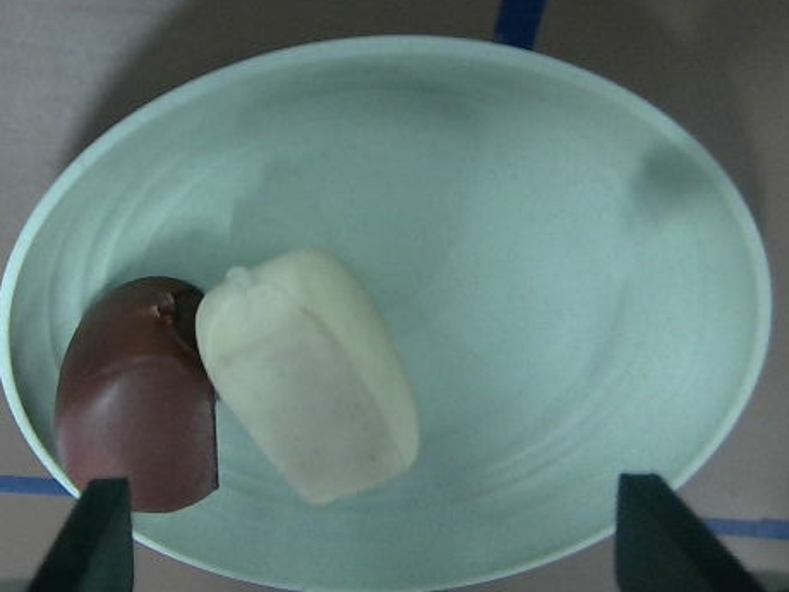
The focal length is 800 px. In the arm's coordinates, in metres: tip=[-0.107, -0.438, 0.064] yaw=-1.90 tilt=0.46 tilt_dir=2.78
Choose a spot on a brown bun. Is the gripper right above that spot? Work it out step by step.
Brown bun: at (143, 398)
Where the gripper would land: (360, 383)
Error right in the image ≈ -0.052 m
Error up in the image ≈ -0.007 m
Image right, in the arm's axes = (cos(yaw), sin(yaw)) = (cos(-1.90), sin(-1.90)) = (-0.323, -0.946)
Image up, in the arm's axes = (-sin(yaw), cos(yaw)) = (0.946, -0.323)
Move = error right × image right + error up × image up = -0.052 × (-0.323, -0.946) + (-0.007) × (0.946, -0.323) = (0.010, 0.051) m
Target = tip + move = (-0.107, -0.438) + (0.010, 0.051) = (-0.097, -0.387) m
Distance to move = √(0.010² + 0.051²) = 0.052 m
Lined up (within 0.02 m)? 0.052 ≥ 0.02, so no
